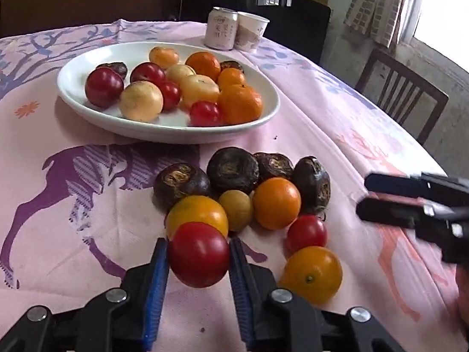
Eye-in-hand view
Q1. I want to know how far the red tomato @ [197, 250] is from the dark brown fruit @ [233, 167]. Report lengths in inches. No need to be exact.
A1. 4 inches.

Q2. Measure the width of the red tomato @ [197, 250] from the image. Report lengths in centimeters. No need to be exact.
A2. 3 centimeters.

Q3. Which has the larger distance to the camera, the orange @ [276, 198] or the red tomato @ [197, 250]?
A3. The orange.

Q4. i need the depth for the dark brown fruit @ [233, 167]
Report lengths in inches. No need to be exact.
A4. 8 inches.

